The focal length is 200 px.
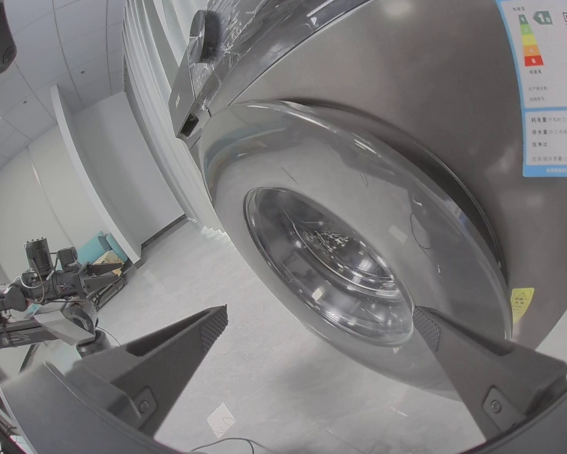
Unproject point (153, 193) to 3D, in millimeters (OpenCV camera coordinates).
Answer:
(-2186, -516, 3051)

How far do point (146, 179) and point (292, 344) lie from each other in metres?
3.414

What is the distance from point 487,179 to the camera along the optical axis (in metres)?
0.077

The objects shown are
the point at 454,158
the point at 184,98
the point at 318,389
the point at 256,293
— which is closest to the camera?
the point at 454,158

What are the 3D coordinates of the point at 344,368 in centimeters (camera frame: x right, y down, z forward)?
(17.6, 45.8, 54.7)

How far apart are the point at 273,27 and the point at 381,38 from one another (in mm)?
84

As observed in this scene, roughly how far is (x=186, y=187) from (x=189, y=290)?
0.909m

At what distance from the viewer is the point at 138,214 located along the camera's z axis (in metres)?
2.968

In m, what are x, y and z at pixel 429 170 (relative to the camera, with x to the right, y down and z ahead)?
(0.094, -0.036, 0.105)

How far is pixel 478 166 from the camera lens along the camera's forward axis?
0.078 meters

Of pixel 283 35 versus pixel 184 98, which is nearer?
pixel 283 35

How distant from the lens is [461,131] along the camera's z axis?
0.074 metres

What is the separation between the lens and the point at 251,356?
2.449 feet

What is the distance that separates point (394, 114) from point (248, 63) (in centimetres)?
13.9

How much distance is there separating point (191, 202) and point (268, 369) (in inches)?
65.68

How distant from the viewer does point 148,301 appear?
61.53 inches

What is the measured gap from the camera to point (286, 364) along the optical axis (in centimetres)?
65.5

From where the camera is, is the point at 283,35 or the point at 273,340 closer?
the point at 283,35

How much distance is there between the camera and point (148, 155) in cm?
289.4

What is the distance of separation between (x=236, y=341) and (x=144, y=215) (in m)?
3.089

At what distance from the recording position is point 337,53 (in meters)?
0.095

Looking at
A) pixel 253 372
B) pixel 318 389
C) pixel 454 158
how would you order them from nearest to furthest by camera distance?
pixel 454 158
pixel 318 389
pixel 253 372

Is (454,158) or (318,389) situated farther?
(318,389)
